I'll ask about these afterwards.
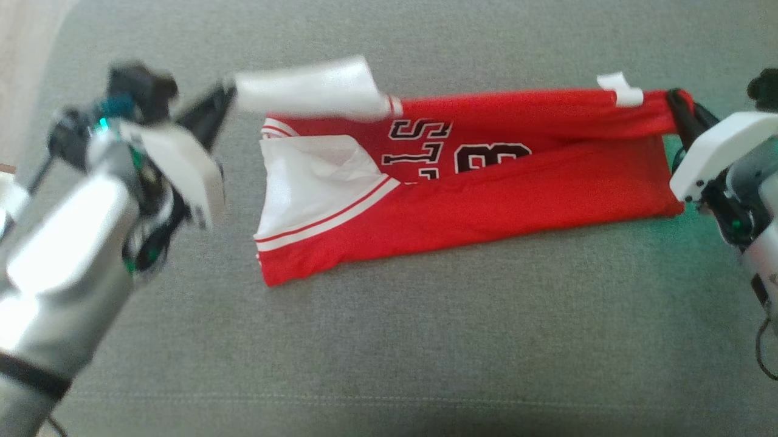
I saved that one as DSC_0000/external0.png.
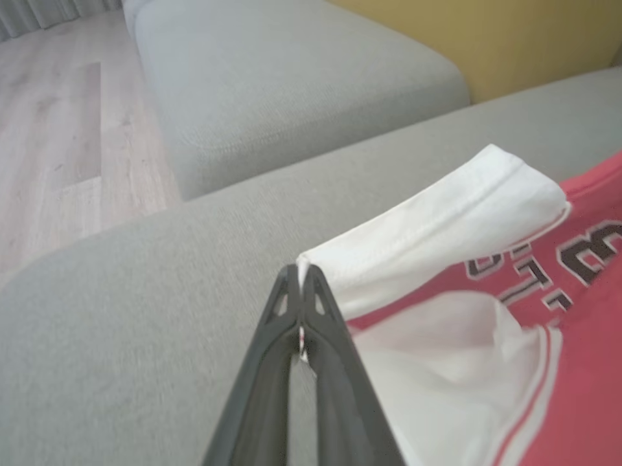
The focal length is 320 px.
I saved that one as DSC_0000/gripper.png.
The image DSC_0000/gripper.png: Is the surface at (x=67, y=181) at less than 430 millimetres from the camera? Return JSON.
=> {"answer": false}
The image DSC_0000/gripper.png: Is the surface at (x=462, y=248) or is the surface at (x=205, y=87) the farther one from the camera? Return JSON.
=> {"answer": "surface at (x=205, y=87)"}
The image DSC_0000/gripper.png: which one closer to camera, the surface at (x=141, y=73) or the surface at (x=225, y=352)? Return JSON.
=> {"answer": "surface at (x=225, y=352)"}
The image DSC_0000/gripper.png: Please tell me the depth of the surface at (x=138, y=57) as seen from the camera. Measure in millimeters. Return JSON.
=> {"answer_mm": 1757}
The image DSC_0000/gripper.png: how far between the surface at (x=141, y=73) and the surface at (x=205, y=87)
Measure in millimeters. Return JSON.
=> {"answer_mm": 1353}
